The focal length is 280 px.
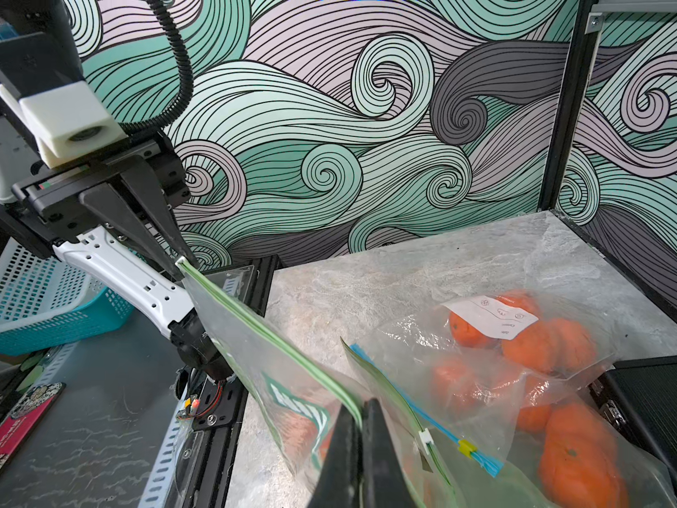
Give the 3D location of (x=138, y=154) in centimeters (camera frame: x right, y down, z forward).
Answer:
(-15.8, -7.4, 23.7)

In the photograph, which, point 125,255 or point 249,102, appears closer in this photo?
point 125,255

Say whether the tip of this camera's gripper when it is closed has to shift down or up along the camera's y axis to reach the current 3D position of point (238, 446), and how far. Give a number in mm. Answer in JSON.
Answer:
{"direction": "down", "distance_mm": 224}

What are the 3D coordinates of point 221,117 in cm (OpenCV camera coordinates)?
(-24.0, -26.5, 60.7)

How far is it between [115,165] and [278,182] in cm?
47.7

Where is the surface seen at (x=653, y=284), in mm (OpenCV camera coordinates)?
(569, 52, 478)

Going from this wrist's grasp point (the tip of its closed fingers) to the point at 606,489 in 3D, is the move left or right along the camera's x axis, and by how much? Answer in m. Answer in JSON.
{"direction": "right", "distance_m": 0.267}

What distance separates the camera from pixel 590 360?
366 mm

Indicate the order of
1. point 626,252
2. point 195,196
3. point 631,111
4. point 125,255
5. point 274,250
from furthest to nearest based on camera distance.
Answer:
point 274,250 > point 195,196 > point 626,252 > point 631,111 > point 125,255

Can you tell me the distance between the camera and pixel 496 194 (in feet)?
2.348

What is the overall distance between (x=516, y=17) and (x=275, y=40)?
1.487 feet

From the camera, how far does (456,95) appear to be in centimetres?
58.7

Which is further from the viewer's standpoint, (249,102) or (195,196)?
(195,196)

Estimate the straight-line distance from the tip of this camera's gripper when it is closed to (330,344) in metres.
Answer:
0.461

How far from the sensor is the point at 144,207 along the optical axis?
227mm

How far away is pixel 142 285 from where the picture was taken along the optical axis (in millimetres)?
424

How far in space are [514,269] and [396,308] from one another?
0.263 metres

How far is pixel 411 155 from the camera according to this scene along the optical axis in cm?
65.8

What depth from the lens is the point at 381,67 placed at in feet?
1.828

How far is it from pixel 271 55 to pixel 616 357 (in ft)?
2.388

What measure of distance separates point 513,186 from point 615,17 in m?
0.331

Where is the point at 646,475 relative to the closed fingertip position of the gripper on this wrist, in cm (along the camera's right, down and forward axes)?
(32.0, 17.0, 18.9)

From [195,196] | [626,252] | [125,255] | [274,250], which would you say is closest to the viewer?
[125,255]

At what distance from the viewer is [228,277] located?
2.511 ft

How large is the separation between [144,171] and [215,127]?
1.462 feet

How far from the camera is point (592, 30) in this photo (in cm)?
49.4
